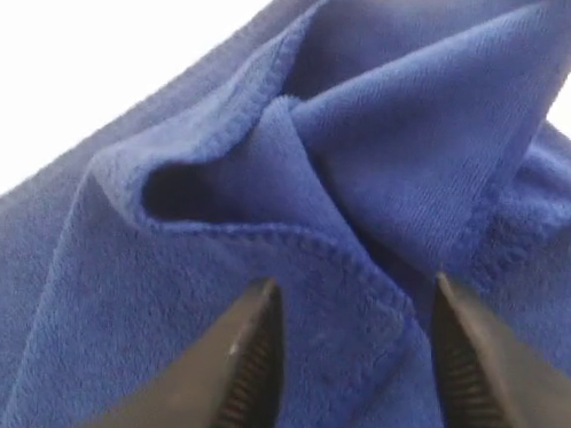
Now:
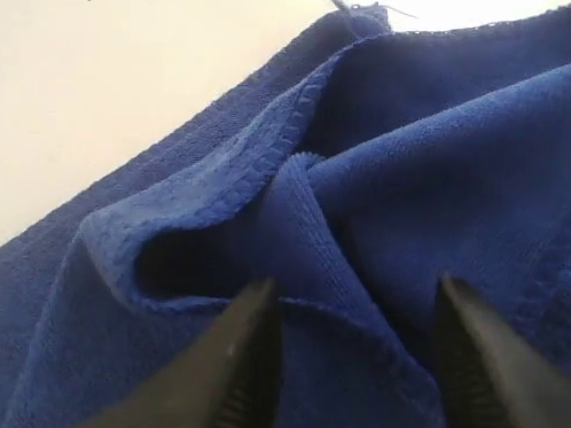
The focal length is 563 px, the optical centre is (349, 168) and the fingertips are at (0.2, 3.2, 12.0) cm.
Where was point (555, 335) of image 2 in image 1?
[501, 250]
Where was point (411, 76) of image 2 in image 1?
[381, 28]
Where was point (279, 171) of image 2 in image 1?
[264, 113]
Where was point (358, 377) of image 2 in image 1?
[335, 284]
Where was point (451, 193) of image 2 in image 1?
[413, 128]
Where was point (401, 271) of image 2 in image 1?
[372, 196]
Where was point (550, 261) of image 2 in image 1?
[495, 182]
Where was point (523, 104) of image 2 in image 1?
[474, 48]
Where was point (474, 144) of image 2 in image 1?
[432, 84]
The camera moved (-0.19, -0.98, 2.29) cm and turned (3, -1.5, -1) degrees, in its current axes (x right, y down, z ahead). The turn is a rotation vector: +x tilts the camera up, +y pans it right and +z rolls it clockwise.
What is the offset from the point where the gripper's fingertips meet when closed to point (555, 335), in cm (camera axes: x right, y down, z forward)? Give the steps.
Match in image 1: (501, 250)
Lens distortion: small
Without the rotation = (501, 250) rotated by (-3, 1.5, 1) degrees = (517, 284)
Parallax in y = 284 - 335 = -51 px
Pixels from centre = 284 - 168 = 116 px
Depth = (focal length · move down - pixels from centre · move ahead) / parallax = (563 · (-0.98) - 116 · 2.29) / (-51) = (-551.74 - 265.64) / (-51) = -817.38 / (-51) = 16.0 cm
Right of the camera = (x - centre x) · depth / focal length = (555 - 349) · 16.0 / 563 = 5.9 cm
Down from the camera = (y - centre y) · depth / focal length = (335 - 168) · 16.0 / 563 = 4.7 cm
From the fingertips = (right, down, depth) - fingertips = (5.9, 4.7, 16.0) - (0.2, 3.2, 12.0) = (5.7, 1.5, 4.0) cm
Between the fingers? no
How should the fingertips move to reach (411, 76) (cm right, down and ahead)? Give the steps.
Match in image 1: (381, 28)
Lens distortion: small
Without the rotation = (381, 28) rotated by (-3, 1.5, 1) degrees = (398, 59)
Parallax in y = 59 - 76 = -17 px
Pixels from centre = 59 - 168 = -109 px
Depth = (focal length · move down - pixels from centre · move ahead) / parallax = (563 · (-0.98) - (-109) · 2.29) / (-17) = (-551.74 - (-249.61)) / (-17) = -302.13 / (-17) = 17.8 cm
Right of the camera = (x - centre x) · depth / focal length = (411 - 349) · 17.8 / 563 = 2.0 cm
Down from the camera = (y - centre y) · depth / focal length = (76 - 168) · 17.8 / 563 = -2.9 cm
From the fingertips = (right, down, depth) - fingertips = (2.0, -2.9, 17.8) - (0.2, 3.2, 12.0) = (1.8, -6.1, 5.8) cm
Between the fingers? no
